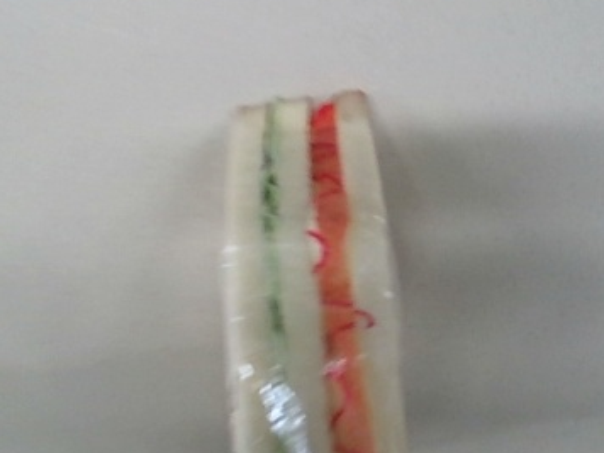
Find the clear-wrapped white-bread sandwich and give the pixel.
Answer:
[311, 377]

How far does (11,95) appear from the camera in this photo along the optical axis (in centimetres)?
23.4

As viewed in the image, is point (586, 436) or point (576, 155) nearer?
point (576, 155)

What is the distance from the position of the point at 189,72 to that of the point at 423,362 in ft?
0.474

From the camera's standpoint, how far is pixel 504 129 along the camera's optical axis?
0.792ft

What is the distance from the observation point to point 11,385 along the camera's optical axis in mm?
267

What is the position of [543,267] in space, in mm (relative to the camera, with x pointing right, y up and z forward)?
(94, -16, 256)

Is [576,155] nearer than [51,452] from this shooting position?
Yes

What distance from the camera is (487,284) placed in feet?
0.845

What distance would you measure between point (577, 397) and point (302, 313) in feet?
0.543

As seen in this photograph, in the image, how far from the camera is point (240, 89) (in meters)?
0.236

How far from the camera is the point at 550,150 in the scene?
24.3cm

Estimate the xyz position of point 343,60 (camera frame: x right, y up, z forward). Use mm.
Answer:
(14, 57, 234)

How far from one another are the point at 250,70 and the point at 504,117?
92 mm

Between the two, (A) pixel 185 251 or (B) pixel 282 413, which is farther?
(A) pixel 185 251

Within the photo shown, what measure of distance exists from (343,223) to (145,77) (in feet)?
0.333

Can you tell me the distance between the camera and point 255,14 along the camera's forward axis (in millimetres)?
229

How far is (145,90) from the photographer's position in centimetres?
23.5
